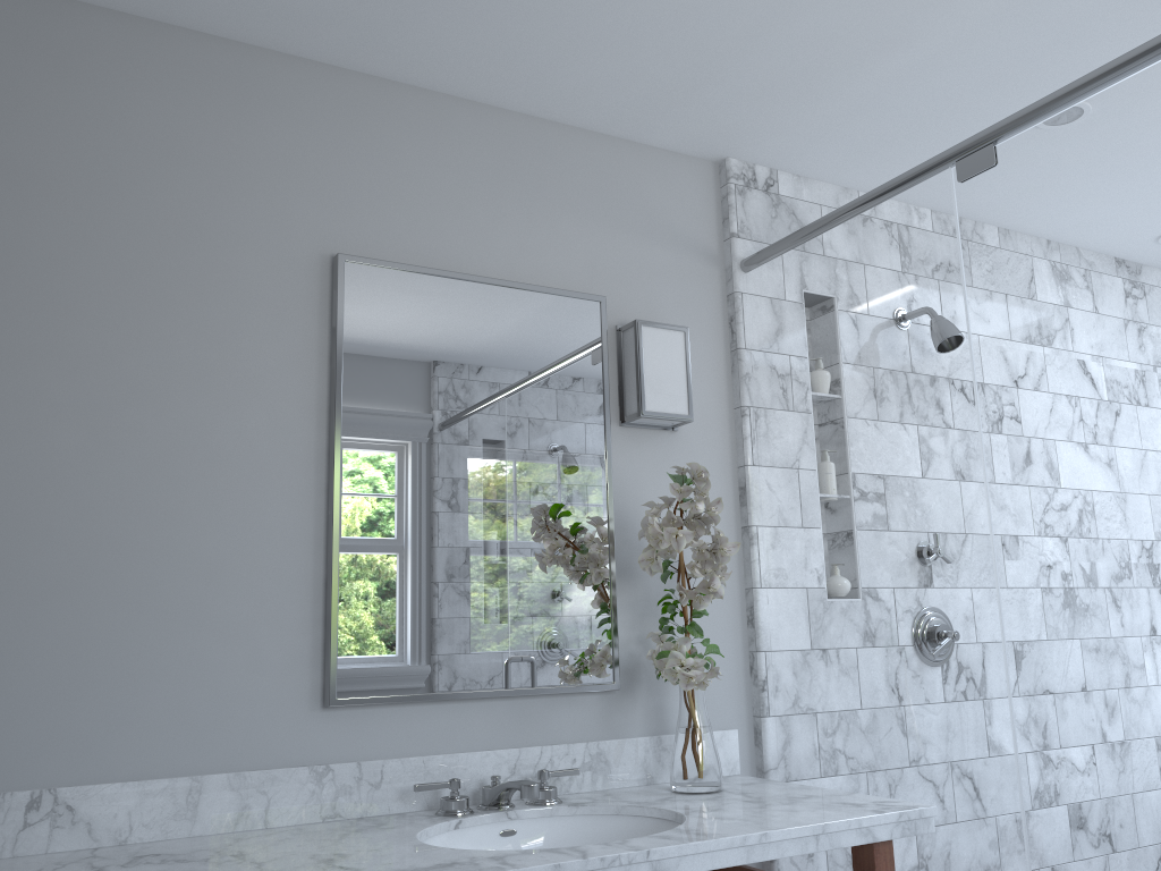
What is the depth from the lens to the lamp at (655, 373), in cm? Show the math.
Edges: (653, 322), (656, 428)
True size parallel to the image plane ≈ 27.2 cm
Size in the image = √((656 - 653)² + (428 - 322)²) = 106 px
Focal length ≈ 1010 px
Distance = focal length × true size / size in the image = 1010 × 27.2 / 106 = 259.2 cm
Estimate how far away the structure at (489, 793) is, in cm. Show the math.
Edges: (413, 789), (579, 774)
True size parallel to the image plane ≈ 34.9 cm
Size in the image = √((579 - 413)² + (789 - 774)²) = 167 px
Distance = focal length × true size / size in the image = 1010 × 34.9 / 167 = 211.1 cm
